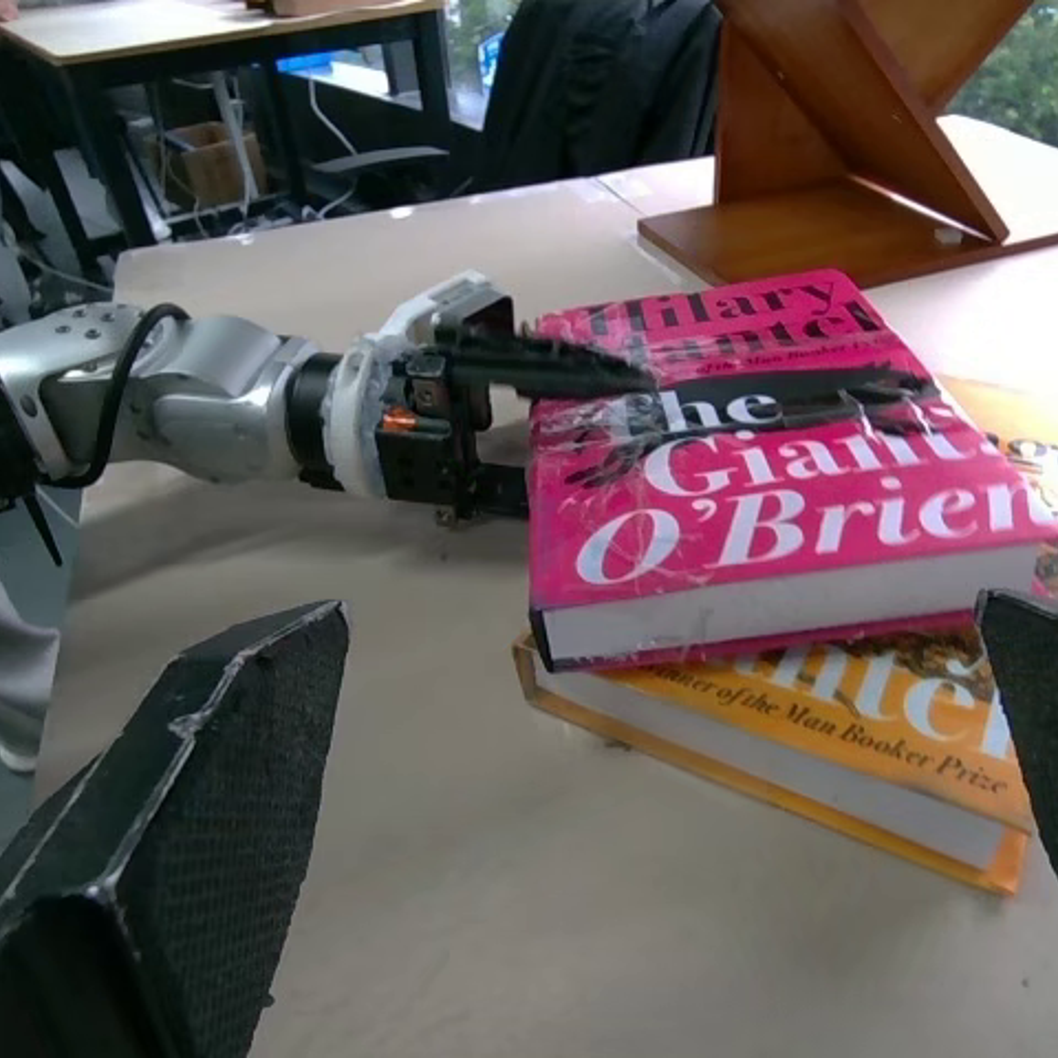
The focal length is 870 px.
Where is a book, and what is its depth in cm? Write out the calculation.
Pixel: (799, 490)
Edges: (529, 491), (984, 436)
Span in pixels = √((984 − 529)² + (491 − 436)²) = 458 px
Actual span ≈ 14.7 cm
Distance = focal length × actual span / span in pixels = 870 × 14.7 / 458 = 27.9 cm
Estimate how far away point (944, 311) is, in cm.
48.8
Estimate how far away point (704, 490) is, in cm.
27.0
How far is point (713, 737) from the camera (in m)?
0.251
